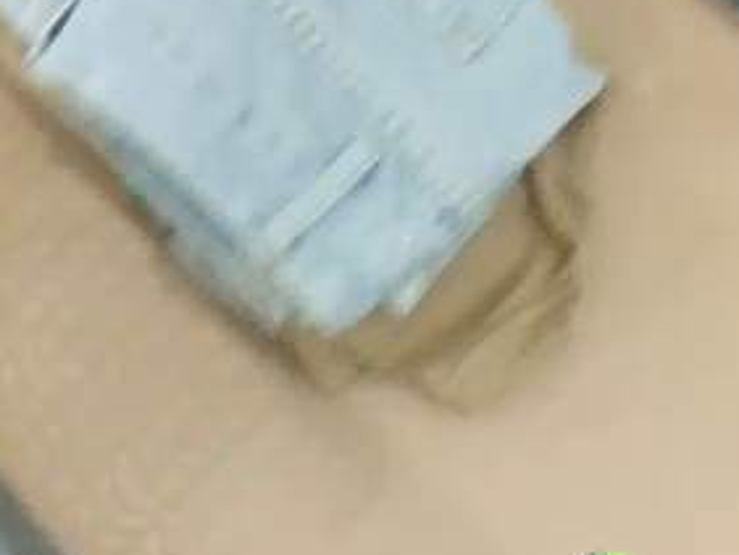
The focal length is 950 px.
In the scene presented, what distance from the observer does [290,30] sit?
362 millimetres

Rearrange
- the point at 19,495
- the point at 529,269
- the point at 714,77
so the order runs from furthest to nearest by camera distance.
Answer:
the point at 714,77 → the point at 529,269 → the point at 19,495

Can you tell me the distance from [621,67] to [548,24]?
0.131 m

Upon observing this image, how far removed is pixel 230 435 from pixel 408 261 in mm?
131

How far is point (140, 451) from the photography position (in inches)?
16.68

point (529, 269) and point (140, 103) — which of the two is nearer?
point (140, 103)

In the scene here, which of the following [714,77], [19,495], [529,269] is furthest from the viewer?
[714,77]

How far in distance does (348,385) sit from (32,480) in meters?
0.153

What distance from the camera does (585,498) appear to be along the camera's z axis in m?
0.430

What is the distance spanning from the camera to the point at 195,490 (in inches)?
16.55

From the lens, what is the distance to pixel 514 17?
1.204ft

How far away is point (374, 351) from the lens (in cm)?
43.5

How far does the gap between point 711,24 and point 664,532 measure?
27.1 centimetres

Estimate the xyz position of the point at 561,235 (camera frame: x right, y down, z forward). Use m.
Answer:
(0.091, -0.019, 0.444)

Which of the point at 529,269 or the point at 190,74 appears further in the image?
the point at 529,269

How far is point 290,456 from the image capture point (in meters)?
0.428

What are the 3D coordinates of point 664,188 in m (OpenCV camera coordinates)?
(0.151, -0.044, 0.471)

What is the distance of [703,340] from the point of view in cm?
45.2

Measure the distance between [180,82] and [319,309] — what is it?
0.103 metres

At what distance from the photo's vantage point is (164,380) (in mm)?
432

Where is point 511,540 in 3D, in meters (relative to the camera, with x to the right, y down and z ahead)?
(0.066, 0.120, 0.423)

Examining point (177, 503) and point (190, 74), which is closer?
point (190, 74)

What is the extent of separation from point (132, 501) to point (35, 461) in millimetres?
50
